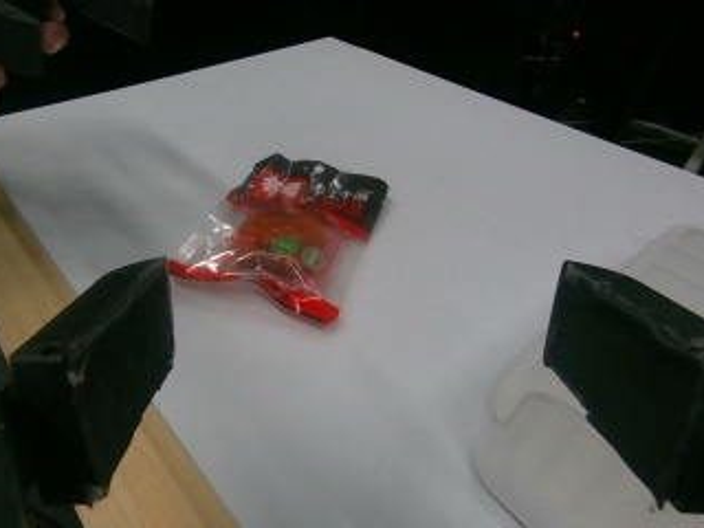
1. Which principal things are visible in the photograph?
A packet, a translucent plastic container, a table and dark gripper jaws.
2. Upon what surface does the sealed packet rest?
The packet rests on a white tabletop.
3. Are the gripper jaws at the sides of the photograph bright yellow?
No, they are black.
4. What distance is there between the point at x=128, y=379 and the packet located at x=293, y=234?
Around 24.8 centimetres, point to point.
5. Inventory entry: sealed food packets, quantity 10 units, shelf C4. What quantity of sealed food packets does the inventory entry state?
10 units
